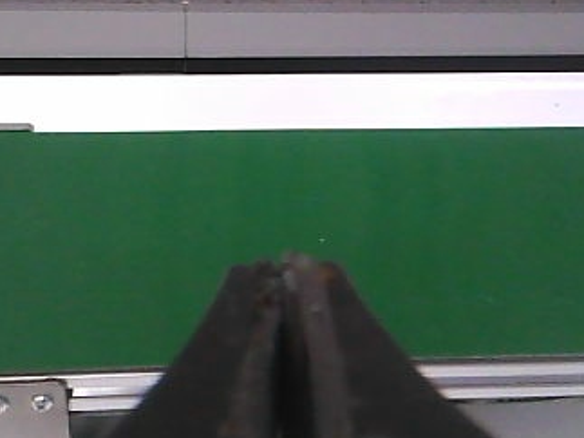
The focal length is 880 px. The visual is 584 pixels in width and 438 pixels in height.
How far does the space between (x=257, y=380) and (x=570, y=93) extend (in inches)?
22.40

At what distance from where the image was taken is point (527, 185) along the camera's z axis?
424 mm

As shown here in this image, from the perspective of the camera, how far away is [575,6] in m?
0.599

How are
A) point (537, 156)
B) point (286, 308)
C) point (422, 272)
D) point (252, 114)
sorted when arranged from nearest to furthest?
point (286, 308), point (422, 272), point (537, 156), point (252, 114)

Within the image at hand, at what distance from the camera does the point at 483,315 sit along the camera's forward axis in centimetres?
36.0

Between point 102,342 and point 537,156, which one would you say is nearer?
point 102,342

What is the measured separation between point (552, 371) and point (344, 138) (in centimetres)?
15.6

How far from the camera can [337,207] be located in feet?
1.329

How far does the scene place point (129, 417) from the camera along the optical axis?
3.18 inches

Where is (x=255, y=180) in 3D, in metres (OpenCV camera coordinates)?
(-0.017, -0.018, 0.418)

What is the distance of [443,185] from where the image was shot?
1.381 ft

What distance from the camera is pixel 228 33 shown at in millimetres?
598

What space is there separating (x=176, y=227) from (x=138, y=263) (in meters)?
0.027

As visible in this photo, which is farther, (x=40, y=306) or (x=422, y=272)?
(x=422, y=272)

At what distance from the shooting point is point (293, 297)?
0.357ft

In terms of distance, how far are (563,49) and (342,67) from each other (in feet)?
0.516

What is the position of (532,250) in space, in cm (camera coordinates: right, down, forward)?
(10.4, 1.3, 38.9)

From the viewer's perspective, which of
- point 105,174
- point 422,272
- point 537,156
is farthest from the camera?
point 537,156

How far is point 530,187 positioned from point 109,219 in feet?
0.644

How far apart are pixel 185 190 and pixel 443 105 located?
0.248m

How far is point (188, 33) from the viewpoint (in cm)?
59.5

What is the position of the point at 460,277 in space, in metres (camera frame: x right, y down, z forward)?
(0.070, 0.024, 0.375)

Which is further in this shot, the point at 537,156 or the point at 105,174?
the point at 537,156
